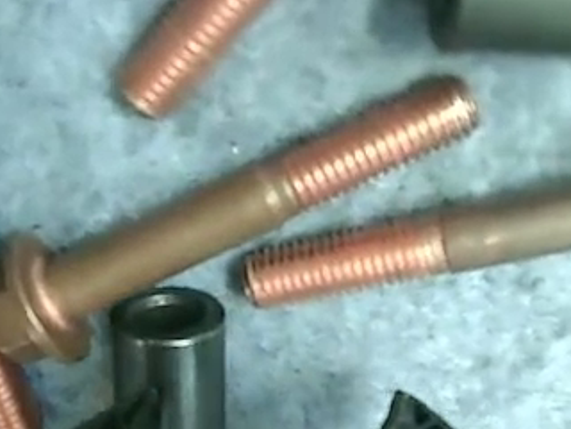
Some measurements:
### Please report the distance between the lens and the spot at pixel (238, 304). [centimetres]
about 12.7 cm

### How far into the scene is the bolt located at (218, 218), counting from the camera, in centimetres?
about 11.2 cm

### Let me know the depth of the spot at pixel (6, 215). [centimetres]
about 12.1 cm

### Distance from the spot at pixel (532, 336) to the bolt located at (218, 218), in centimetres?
about 5.4 cm

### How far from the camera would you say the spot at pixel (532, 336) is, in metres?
about 0.130 m

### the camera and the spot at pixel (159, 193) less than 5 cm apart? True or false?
false

